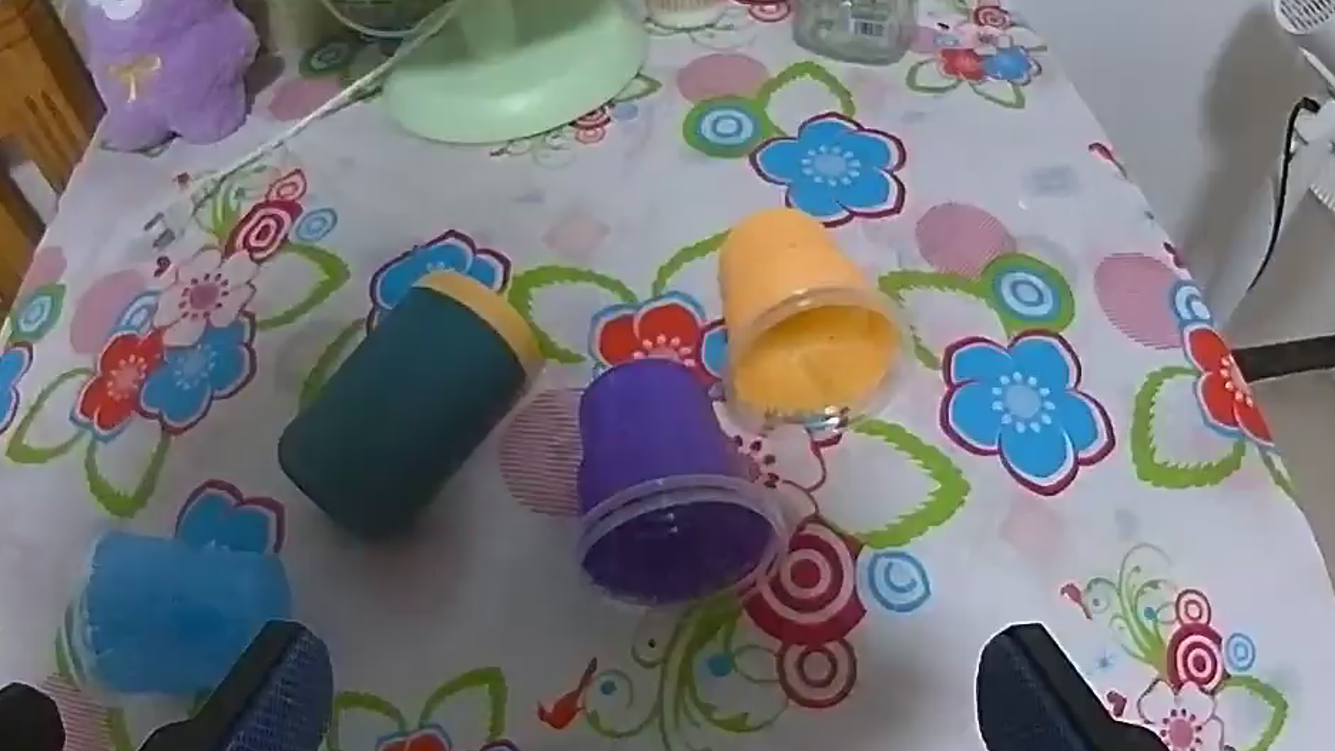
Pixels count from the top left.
For the longest reach from an image edge to the blue cup @ (164, 617), should the arm enter from the right or left edge?
Answer: right
Which of the blue cup @ (164, 617) or the orange cup @ (782, 271) leaves more empty space between itself and the bottom of the image?
Answer: the orange cup
If the aim is to nudge the blue cup @ (164, 617) so it ends up nearer the purple cup @ (640, 553), should the gripper contact the blue cup @ (164, 617) on its left or right side from the camera's perspective?
Answer: left
